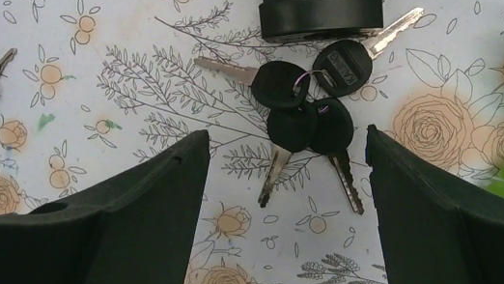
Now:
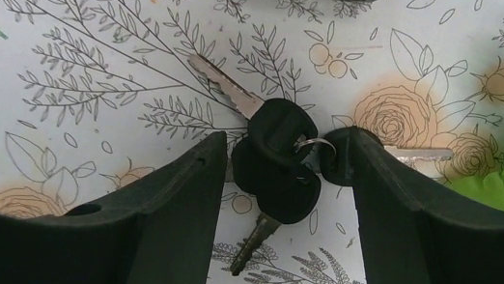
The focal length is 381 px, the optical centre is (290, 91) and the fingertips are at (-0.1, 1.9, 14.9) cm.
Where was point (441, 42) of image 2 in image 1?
[454, 49]
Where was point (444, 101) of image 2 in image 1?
[472, 99]
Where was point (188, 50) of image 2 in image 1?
[247, 107]
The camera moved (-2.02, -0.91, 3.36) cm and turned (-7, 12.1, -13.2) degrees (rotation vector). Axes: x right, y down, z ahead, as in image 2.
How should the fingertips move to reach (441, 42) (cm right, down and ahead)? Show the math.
In image 1: (454, 49)
Lens distortion: small
With the camera's turn undone = (454, 49) rotated by (7, -12.1, 13.2) degrees = (378, 34)
Shift in x = 378 - 441 = -63 px
Pixels from centre = 378 - 290 = 88 px
Depth = (focal length * move right - pixels from centre * move ahead) / shift = (381 * (-2.02) - 88 * 3.36) / (-63) = (-769.62 - 295.68) / (-63) = -1065.3 / (-63) = 16.9 cm
Right of the camera = (x - centre x) * depth / focal length = (441 - 290) * 16.9 / 381 = 6.7 cm
Down from the camera = (y - centre y) * depth / focal length = (42 - 91) * 16.9 / 381 = -2.2 cm
Offset = (right, down, depth) - fingertips = (6.7, -2.2, 16.9) - (-0.1, 1.9, 14.9) = (6.8, -4.1, 2.0) cm
Between the fingers? no
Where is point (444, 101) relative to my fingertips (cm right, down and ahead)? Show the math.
In image 1: (472, 99)
Lens distortion: small
With the camera's turn undone = (472, 99) rotated by (7, -12.1, 13.2) degrees = (381, 83)
Shift in x = 381 - 444 = -63 px
Pixels from centre = 381 - 290 = 91 px
Depth = (focal length * move right - pixels from centre * move ahead) / shift = (381 * (-2.02) - 91 * 3.36) / (-63) = (-769.62 - 305.76) / (-63) = -1075.38 / (-63) = 17.1 cm
Right of the camera = (x - centre x) * depth / focal length = (444 - 290) * 17.1 / 381 = 6.9 cm
Down from the camera = (y - centre y) * depth / focal length = (101 - 91) * 17.1 / 381 = 0.4 cm
Offset = (right, down, depth) - fingertips = (6.9, 0.4, 17.1) - (-0.1, 1.9, 14.9) = (7.0, -1.5, 2.2) cm
Between the fingers? no
